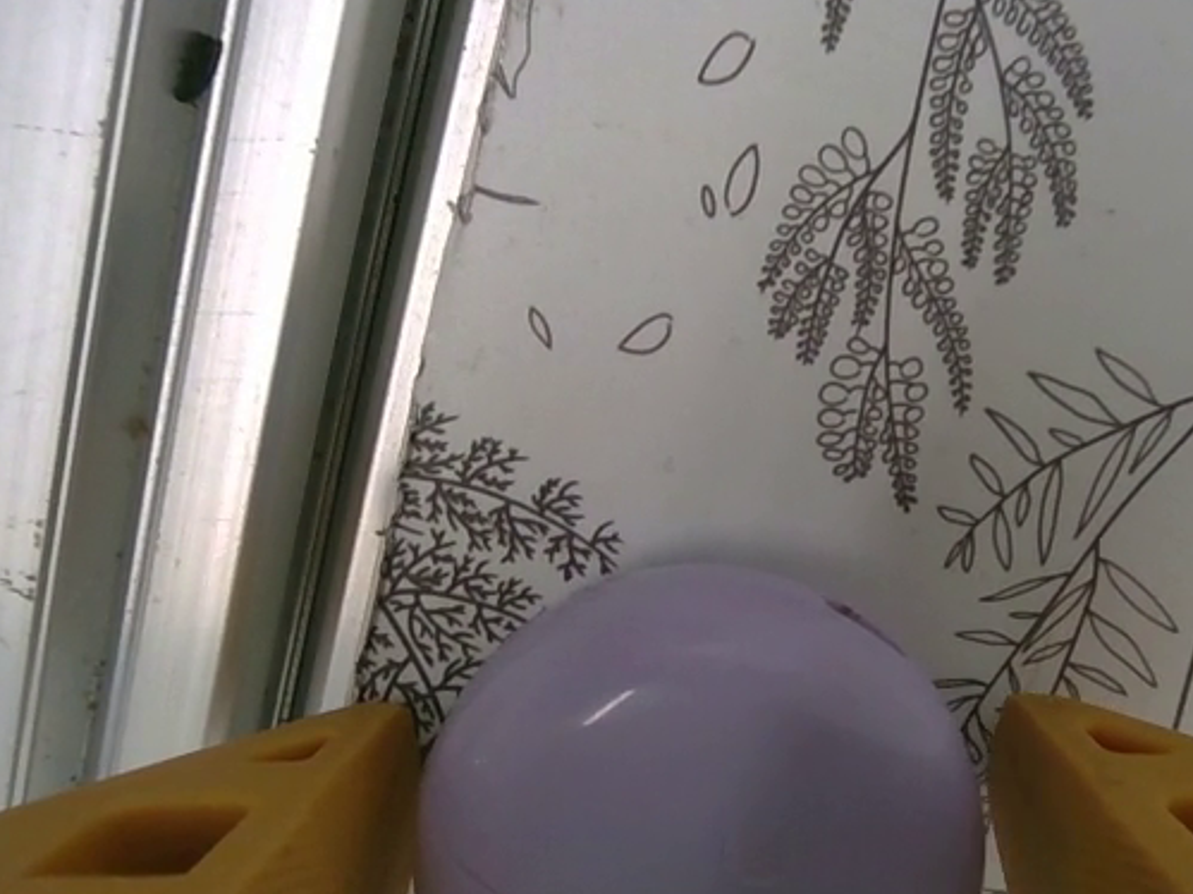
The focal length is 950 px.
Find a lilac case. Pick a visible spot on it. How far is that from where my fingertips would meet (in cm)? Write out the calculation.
Where the fingertips would meet: pixel (706, 745), depth ≈ 9.4 cm
Lilac case: pixel (699, 785), depth ≈ 7.4 cm
Forward = object depth - fingertip depth = 7.4 - 9.4 = -2.0 cm
Right of the fingertips ≈ -0.1 cm
Down from the fingertips ≈ -0.4 cm
Total distance = √(forward² + right² + down²) = √((-2.0)² + (-0.1)² + (-0.4)²) = 2.0 cm
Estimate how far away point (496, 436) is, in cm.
8.7
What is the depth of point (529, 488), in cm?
8.8
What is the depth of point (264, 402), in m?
0.086
